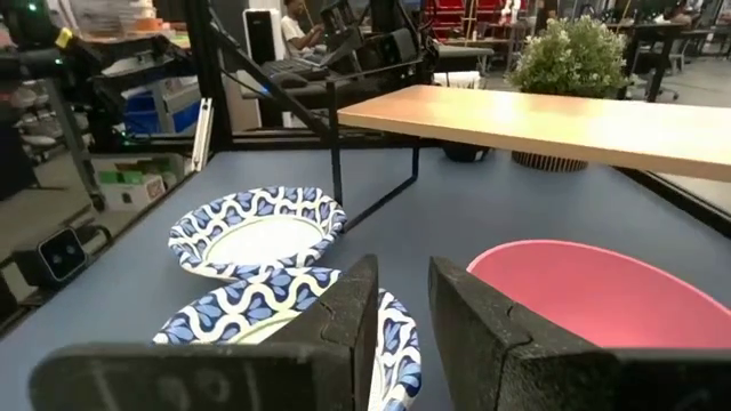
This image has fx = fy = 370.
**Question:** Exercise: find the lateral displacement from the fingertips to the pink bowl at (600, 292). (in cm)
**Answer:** 15.4cm to the right.

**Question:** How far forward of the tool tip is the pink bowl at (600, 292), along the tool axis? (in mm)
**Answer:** ~127mm.

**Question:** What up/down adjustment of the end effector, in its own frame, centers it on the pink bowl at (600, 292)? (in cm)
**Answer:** 9.3cm down.

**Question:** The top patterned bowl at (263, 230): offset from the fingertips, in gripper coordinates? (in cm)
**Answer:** 13.6cm to the left, 12.5cm down and 30.8cm forward.

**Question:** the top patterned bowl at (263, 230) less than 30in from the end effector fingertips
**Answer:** Yes.

